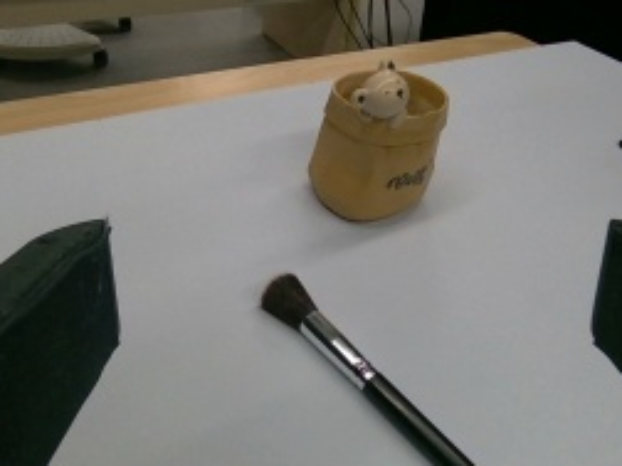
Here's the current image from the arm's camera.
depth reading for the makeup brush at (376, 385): 25.2 centimetres
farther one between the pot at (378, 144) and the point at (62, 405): The pot at (378, 144)
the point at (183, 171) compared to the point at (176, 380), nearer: The point at (176, 380)
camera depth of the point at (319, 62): 60.3 centimetres
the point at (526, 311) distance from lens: 31.1 centimetres
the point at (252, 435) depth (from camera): 23.7 centimetres
